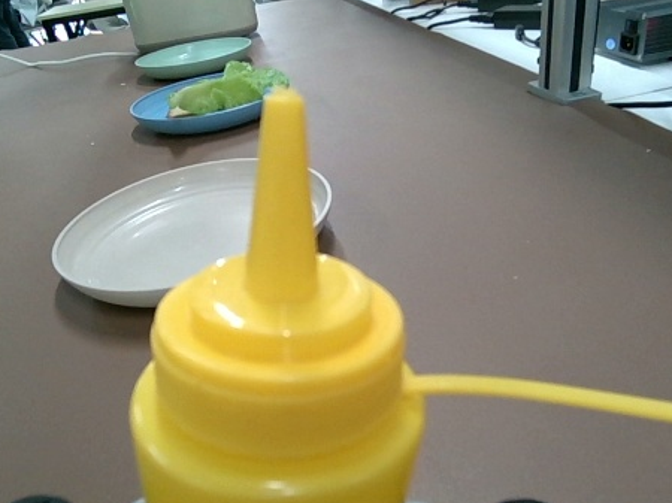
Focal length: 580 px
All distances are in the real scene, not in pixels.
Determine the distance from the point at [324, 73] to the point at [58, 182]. 405 mm
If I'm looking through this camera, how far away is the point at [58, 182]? 590 mm
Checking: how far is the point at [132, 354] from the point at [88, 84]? 825 mm
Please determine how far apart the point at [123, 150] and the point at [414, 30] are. 605 mm
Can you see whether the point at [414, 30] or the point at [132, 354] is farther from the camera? the point at [414, 30]
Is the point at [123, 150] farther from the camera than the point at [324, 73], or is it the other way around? the point at [324, 73]
